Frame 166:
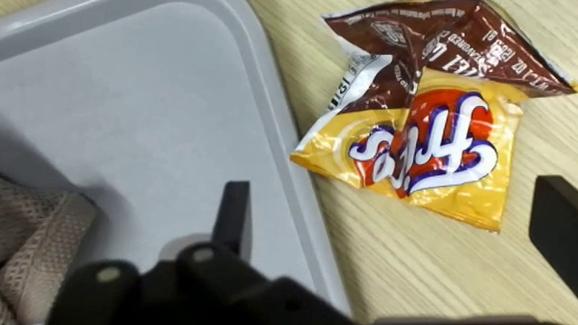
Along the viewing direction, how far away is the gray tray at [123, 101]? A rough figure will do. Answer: 32 centimetres or so.
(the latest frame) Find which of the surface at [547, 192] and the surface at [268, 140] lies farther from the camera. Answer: That would be the surface at [268, 140].
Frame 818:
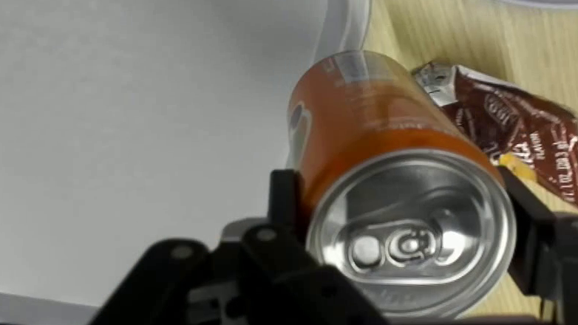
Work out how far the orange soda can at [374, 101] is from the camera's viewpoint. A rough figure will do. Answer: Close to 16 centimetres.
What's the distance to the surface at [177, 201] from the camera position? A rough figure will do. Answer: About 33 centimetres.
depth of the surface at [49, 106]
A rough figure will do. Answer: Maybe 30 centimetres.
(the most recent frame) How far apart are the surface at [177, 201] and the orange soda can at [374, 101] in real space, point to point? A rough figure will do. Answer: Somewhere around 20 centimetres.
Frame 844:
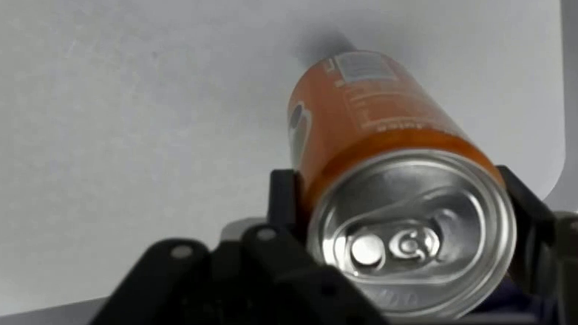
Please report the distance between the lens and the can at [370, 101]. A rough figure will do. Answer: Roughly 16 centimetres.
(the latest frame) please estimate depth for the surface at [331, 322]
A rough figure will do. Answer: Roughly 9 centimetres from the viewpoint.
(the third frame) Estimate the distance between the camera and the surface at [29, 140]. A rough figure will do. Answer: The surface at [29, 140] sits about 28 centimetres away.
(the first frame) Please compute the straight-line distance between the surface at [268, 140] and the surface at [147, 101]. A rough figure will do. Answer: I get 8 centimetres.
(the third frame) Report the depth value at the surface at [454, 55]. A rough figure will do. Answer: The depth is 25 centimetres.
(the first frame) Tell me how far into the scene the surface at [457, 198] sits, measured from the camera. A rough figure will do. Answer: Close to 28 centimetres.
